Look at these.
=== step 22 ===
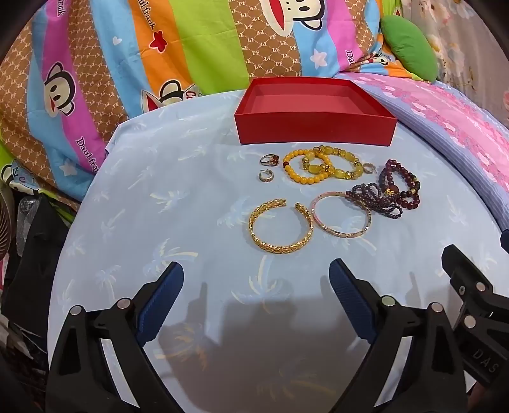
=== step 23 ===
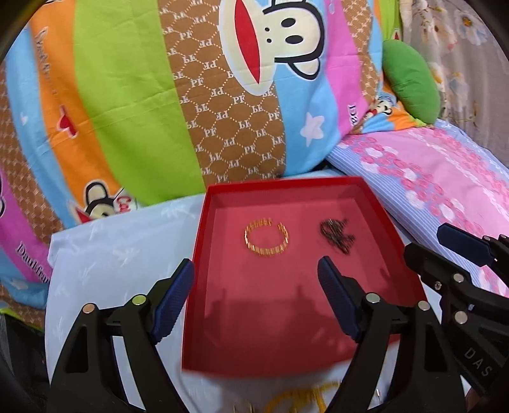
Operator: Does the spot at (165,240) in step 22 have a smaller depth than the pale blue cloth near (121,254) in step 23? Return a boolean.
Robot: True
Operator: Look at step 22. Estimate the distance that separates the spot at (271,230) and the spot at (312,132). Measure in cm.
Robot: 16.1cm.
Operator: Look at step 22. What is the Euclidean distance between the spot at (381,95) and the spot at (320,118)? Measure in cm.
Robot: 25.6cm.
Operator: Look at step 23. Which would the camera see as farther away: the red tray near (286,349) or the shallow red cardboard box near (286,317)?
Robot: The shallow red cardboard box.
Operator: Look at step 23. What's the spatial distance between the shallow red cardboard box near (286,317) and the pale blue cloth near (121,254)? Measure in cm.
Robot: 26.7cm.
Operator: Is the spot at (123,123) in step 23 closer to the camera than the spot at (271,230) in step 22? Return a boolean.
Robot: False
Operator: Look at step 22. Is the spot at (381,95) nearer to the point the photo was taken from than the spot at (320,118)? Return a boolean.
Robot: False
